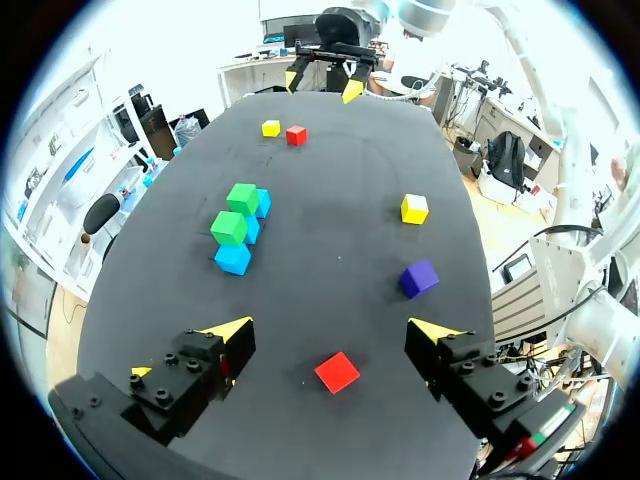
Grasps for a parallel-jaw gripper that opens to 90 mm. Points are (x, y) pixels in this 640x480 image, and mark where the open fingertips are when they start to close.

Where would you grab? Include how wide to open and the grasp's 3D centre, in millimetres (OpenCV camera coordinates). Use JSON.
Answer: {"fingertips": [[213, 242], [251, 247]], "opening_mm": 54, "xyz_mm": [-117, 1, 233]}

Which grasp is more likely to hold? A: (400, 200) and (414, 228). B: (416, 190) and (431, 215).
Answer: A

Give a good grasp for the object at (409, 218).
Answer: [[388, 204], [434, 224]]

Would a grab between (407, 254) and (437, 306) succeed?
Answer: Yes

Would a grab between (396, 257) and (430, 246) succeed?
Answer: No

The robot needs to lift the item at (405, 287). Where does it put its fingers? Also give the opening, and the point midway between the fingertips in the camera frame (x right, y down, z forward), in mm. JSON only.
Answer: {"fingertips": [[404, 262], [429, 303]], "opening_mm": 60, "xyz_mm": [104, 45, 233]}

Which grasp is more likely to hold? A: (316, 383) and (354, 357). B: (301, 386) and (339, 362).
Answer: A

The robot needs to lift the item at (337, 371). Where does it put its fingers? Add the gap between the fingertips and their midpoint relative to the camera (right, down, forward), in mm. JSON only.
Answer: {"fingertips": [[314, 386], [357, 356]], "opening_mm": 52, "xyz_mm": [7, 125, 180]}

